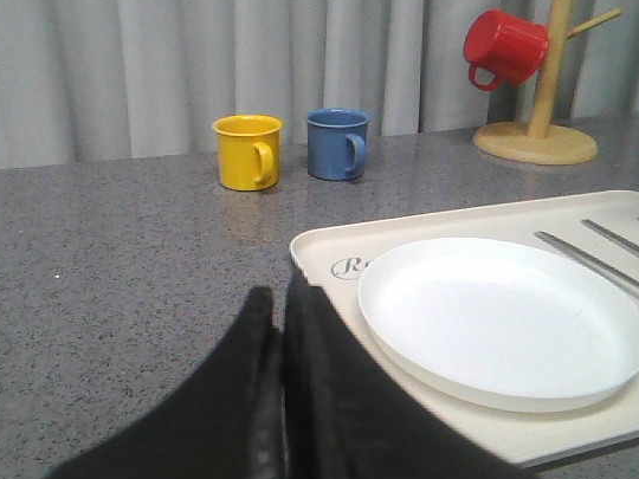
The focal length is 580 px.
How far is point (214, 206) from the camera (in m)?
0.609
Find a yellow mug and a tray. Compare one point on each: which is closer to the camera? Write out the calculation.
Yellow mug: at (247, 137), depth ≈ 61.7 cm
Tray: at (331, 256), depth ≈ 50.2 cm
Depths: 50.2 < 61.7
Answer: tray
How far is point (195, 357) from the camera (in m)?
0.378
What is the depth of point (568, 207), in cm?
58.5
